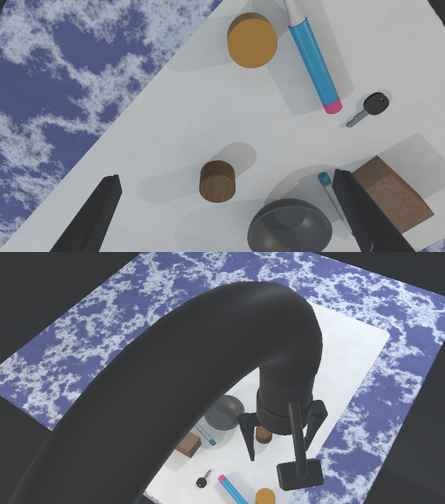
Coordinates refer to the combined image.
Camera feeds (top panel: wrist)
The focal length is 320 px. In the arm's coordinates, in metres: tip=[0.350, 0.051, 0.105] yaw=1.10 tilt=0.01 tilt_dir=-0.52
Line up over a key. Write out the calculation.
Key: at (371, 108)
Where the gripper would land: (223, 51)
Gap right in the picture ≈ 0.135 m
Gap up in the picture ≈ -0.056 m
Picture right, in the arm's axes = (cos(yaw), sin(yaw)) = (cos(1.10), sin(1.10)) = (0.454, 0.891)
Picture up, in the arm's axes = (-sin(yaw), cos(yaw)) = (-0.891, 0.454)
Move = gap right × picture right + gap up × picture up = 0.135 × (0.454, 0.891) + (-0.056) × (-0.891, 0.454) = (0.111, 0.095) m
Goal = tip + move = (0.350, 0.051) + (0.111, 0.095) = (0.461, 0.146) m
Length of the move = √(0.111² + 0.095²) = 0.146 m
Lined up before moving (within 0.02 m)? 0.146 ≥ 0.02, so no
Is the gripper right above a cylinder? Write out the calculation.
Cylinder: at (251, 40)
Where the gripper would land: (223, 51)
Gap right in the picture ≈ 0.022 m
Gap up in the picture ≈ 0.014 m
Picture right, in the arm's axes = (cos(yaw), sin(yaw)) = (cos(1.10), sin(1.10)) = (0.454, 0.891)
Picture up, in the arm's axes = (-sin(yaw), cos(yaw)) = (-0.891, 0.454)
Move = gap right × picture right + gap up × picture up = 0.022 × (0.454, 0.891) + 0.014 × (-0.891, 0.454) = (-0.002, 0.026) m
Goal = tip + move = (0.350, 0.051) + (-0.002, 0.026) = (0.348, 0.077) m
Length of the move = √((-0.002)² + 0.026²) = 0.026 m
Lined up (within 0.02 m)? 0.026 ≥ 0.02, so no
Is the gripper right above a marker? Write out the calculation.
Marker: at (312, 58)
Where the gripper would land: (223, 51)
Gap right in the picture ≈ 0.072 m
Gap up in the picture ≈ -0.003 m
Picture right, in the arm's axes = (cos(yaw), sin(yaw)) = (cos(1.10), sin(1.10)) = (0.454, 0.891)
Picture up, in the arm's axes = (-sin(yaw), cos(yaw)) = (-0.891, 0.454)
Move = gap right × picture right + gap up × picture up = 0.072 × (0.454, 0.891) + (-0.003) × (-0.891, 0.454) = (0.035, 0.063) m
Goal = tip + move = (0.350, 0.051) + (0.035, 0.063) = (0.385, 0.114) m
Length of the move = √(0.035² + 0.063²) = 0.072 m
Lined up (within 0.02 m)? 0.072 ≥ 0.02, so no
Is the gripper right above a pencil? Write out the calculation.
Pencil: at (331, 196)
Where the gripper would land: (223, 51)
Gap right in the picture ≈ 0.112 m
Gap up in the picture ≈ -0.158 m
Picture right, in the arm's axes = (cos(yaw), sin(yaw)) = (cos(1.10), sin(1.10)) = (0.454, 0.891)
Picture up, in the arm's axes = (-sin(yaw), cos(yaw)) = (-0.891, 0.454)
Move = gap right × picture right + gap up × picture up = 0.112 × (0.454, 0.891) + (-0.158) × (-0.891, 0.454) = (0.192, 0.028) m
Goal = tip + move = (0.350, 0.051) + (0.192, 0.028) = (0.542, 0.079) m
Length of the move = √(0.192² + 0.028²) = 0.194 m
Lined up (within 0.02 m)? 0.194 ≥ 0.02, so no
